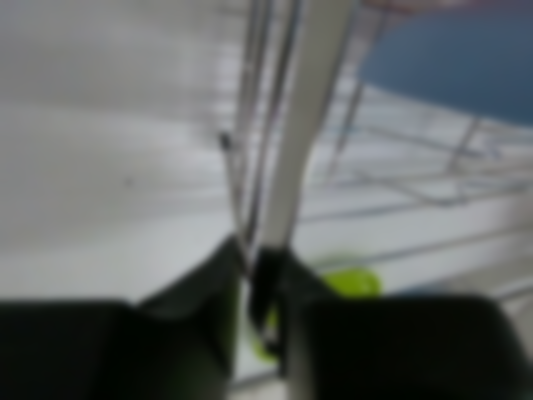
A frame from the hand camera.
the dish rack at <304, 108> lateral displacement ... 15 millimetres to the right
